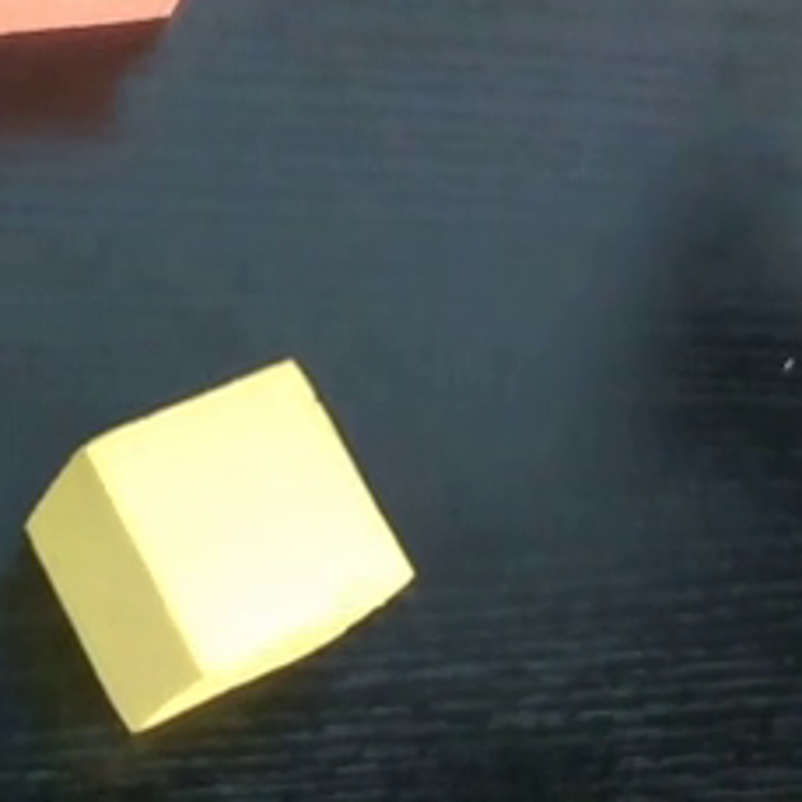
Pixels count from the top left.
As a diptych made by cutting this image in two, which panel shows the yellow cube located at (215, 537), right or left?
left
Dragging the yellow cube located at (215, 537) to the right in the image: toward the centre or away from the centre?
toward the centre
